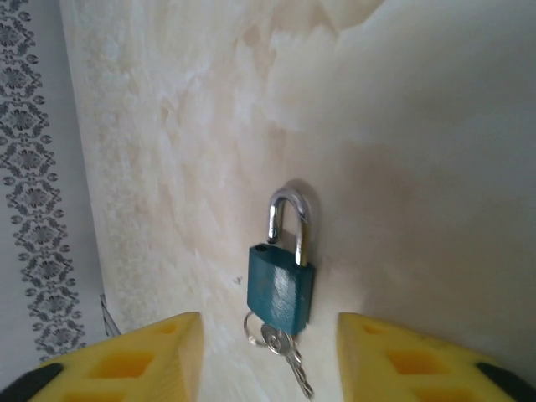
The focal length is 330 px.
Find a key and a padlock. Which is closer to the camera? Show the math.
Key: at (280, 342), depth ≈ 13.1 cm
Padlock: at (280, 274), depth ≈ 10.8 cm
Compare the depths: 10.8 < 13.1
Answer: padlock
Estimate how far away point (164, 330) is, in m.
0.080
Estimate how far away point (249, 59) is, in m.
0.119
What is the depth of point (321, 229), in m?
0.103
